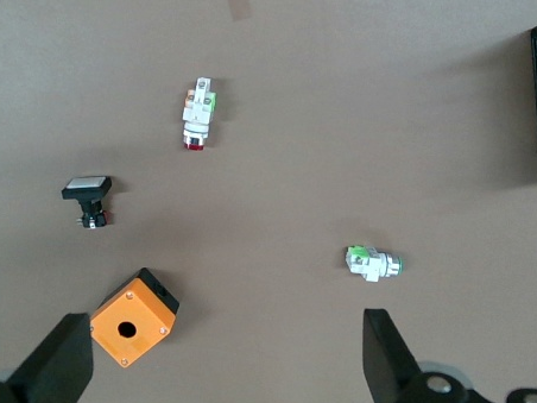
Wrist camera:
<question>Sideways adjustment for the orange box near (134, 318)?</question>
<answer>13.3 cm to the left</answer>
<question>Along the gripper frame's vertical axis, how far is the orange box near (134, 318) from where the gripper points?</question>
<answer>16.4 cm down</answer>
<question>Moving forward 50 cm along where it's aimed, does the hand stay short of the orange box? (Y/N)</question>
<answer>N</answer>
